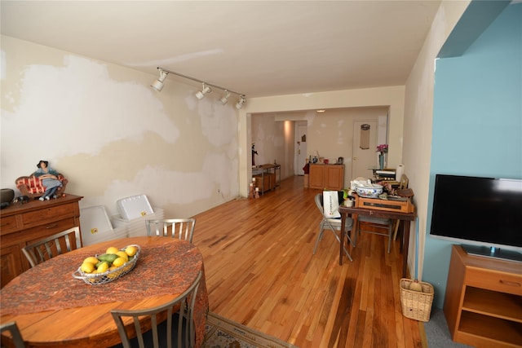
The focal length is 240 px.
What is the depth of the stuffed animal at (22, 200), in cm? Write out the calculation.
Opposite edges: (13, 201), (29, 200)
True size ≈ 16.8 cm
Apparent size = √((29 - 13)² + (201 - 200)²) = 16 px
Depth = focal length · true size / apparent size = 240 · 16.8 / 16 = 252.0 cm
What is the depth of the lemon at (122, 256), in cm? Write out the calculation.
Opposite edges: (116, 252), (128, 260)
True size ≈ 9.6 cm
Apparent size = √((128 - 116)² + (260 - 252)²) = 14 px
Depth = focal length · true size / apparent size = 240 · 9.6 / 14 = 164.6 cm
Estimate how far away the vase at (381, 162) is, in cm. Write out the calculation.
Opposite edges: (381, 152), (381, 169)
True size ≈ 35.8 cm
Apparent size = 169 - 152 = 17 px
Depth = focal length · true size / apparent size = 240 · 35.8 / 17 = 505.4 cm
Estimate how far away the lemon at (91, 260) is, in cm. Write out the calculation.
Opposite edges: (84, 259), (99, 261)
True size ≈ 9.0 cm
Apparent size = √((99 - 84)² + (261 - 259)²) = 15 px
Depth = focal length · true size / apparent size = 240 · 9.0 / 15 = 144.0 cm
